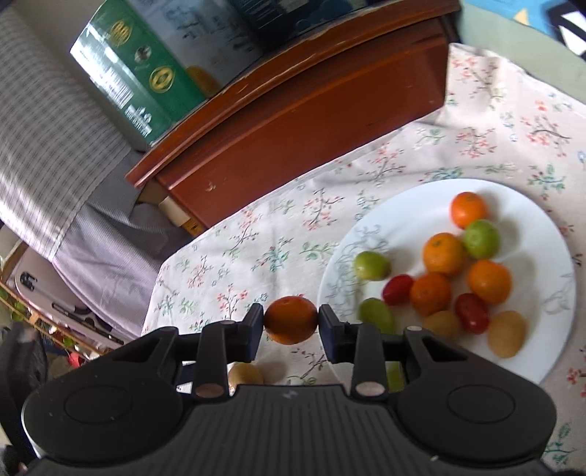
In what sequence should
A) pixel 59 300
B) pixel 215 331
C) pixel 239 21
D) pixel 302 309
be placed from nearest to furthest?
pixel 215 331 → pixel 302 309 → pixel 239 21 → pixel 59 300

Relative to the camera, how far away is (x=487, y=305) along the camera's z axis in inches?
5.40

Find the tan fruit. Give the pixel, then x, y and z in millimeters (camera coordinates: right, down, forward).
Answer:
(244,374), at (-37, 107, 207)

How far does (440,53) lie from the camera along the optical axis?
0.222m

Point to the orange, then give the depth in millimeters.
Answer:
[291,319], 133 millimeters

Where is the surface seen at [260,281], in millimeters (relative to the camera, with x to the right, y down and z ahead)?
(-32, 39, 297)

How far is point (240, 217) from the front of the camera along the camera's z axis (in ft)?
1.306

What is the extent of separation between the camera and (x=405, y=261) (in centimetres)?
20.9

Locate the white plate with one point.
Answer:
[549,256]

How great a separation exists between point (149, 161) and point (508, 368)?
0.423 metres

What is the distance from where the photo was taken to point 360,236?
0.796 ft

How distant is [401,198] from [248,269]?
190mm

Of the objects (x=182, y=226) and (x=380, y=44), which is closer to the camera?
(x=380, y=44)

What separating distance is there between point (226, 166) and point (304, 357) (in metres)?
0.257

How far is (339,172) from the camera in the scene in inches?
13.15

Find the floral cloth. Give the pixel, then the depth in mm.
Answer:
[256, 238], 353 mm

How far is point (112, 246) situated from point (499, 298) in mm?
645

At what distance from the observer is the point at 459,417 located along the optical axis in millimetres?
41

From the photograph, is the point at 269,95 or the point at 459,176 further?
the point at 269,95

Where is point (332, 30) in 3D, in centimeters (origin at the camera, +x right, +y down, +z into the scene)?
(4.3, -21.6, 20.8)

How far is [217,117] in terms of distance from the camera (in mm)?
280
